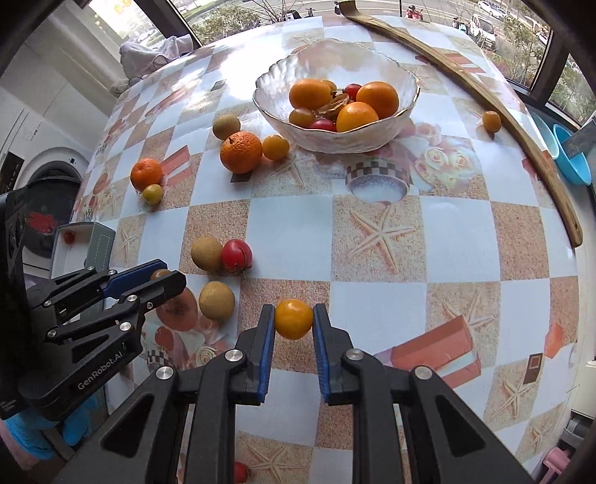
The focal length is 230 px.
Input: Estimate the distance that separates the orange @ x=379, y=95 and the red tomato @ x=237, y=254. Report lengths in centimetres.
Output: 16.2 cm
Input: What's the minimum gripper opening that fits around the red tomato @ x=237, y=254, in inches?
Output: 0.9 in
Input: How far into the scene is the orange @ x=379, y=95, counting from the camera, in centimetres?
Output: 13.6 cm
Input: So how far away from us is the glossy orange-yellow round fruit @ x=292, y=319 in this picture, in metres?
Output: 0.108 m
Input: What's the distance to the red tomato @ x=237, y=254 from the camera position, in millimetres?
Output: 152 mm
